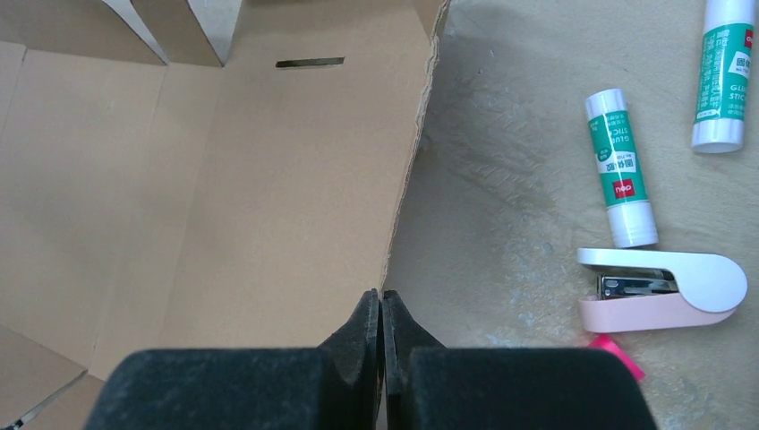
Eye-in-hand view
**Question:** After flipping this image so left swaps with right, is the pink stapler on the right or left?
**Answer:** left

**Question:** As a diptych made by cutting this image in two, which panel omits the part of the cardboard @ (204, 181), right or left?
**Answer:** right

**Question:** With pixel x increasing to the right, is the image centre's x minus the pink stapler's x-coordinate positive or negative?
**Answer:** negative

